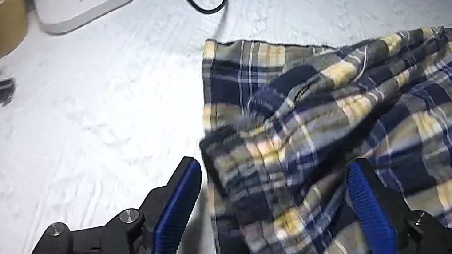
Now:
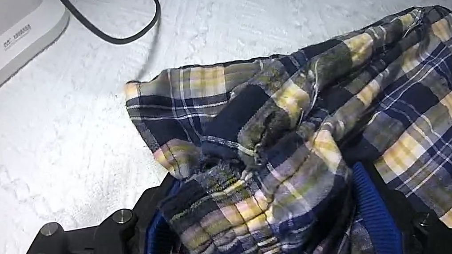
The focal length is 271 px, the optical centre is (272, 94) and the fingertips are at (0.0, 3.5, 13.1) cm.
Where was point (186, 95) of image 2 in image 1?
[253, 63]
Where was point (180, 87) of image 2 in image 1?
[249, 56]
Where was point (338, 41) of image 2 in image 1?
[375, 39]
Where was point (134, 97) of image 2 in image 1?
[210, 57]
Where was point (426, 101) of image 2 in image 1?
[441, 97]
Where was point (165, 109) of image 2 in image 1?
[233, 72]
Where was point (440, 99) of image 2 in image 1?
out of view
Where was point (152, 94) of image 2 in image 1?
[224, 58]
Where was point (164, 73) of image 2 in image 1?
[239, 42]
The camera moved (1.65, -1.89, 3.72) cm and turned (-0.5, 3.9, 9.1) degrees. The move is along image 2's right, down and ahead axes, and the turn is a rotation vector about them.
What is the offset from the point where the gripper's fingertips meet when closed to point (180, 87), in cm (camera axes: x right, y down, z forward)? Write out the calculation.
Match in image 1: (249, 56)
Lens distortion: too large to triangulate
Depth by eye ≈ 12.4 cm
Right of the camera ≈ -4.4 cm
Down from the camera ≈ -0.3 cm
From the fingertips = (right, down, depth) − fingertips = (-4.4, -0.3, 12.4) − (0.0, 3.5, 13.1) = (-4.4, -3.8, -0.7) cm
If I closed now, would that point be between the fingertips? no
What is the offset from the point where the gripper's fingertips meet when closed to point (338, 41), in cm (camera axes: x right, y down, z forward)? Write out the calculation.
Match in image 1: (375, 39)
Lens distortion: too large to triangulate
Depth by eye ≈ 11.8 cm
Right of the camera ≈ 3.0 cm
Down from the camera ≈ -2.4 cm
From the fingertips = (right, down, depth) − fingertips = (3.0, -2.4, 11.8) − (0.0, 3.5, 13.1) = (3.0, -5.9, -1.3) cm
If I closed now, would that point be between the fingertips? no
